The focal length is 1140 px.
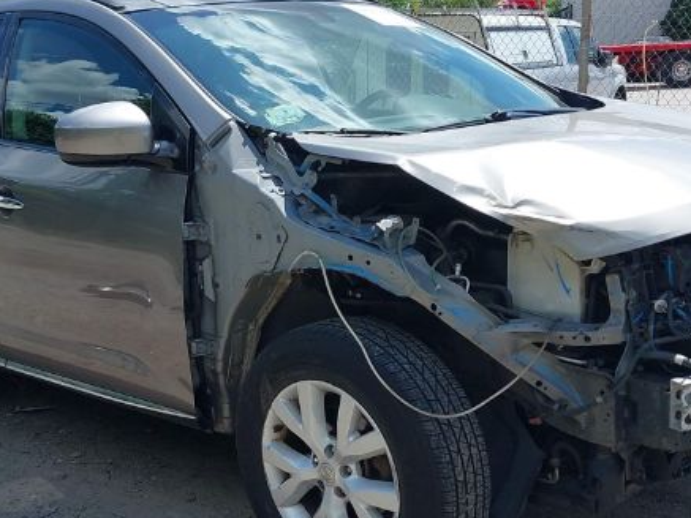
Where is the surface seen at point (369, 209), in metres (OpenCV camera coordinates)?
(0.07, -0.15, 3.58)

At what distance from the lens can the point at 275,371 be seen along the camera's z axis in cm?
350

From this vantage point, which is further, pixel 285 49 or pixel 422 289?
pixel 285 49

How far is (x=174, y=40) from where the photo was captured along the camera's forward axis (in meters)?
4.12

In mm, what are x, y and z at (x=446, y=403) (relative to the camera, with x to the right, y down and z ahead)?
(283, 404, 3168)

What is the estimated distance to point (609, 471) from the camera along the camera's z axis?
10.4 ft

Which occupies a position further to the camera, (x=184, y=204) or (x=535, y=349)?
(x=184, y=204)

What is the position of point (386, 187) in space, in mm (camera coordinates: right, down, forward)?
(128, -223, 3585)

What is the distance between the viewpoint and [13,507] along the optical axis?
444cm

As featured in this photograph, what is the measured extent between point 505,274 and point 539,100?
1589mm

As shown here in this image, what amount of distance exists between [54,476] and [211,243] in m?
1.57

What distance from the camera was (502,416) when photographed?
336 centimetres

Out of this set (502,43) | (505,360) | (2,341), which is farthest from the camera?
(502,43)

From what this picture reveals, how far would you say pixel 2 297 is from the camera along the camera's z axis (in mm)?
4635

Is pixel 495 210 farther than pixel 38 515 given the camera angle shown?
No

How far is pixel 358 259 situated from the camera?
3.31 m

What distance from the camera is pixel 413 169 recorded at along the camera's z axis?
3.27 meters

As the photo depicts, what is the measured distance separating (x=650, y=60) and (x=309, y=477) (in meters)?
17.9

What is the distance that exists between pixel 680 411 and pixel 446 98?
72.0 inches

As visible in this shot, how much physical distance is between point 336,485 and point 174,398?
835 millimetres

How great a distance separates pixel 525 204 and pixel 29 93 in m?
2.30

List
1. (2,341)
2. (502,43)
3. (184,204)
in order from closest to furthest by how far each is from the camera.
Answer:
(184,204) < (2,341) < (502,43)

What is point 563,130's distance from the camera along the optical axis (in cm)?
392
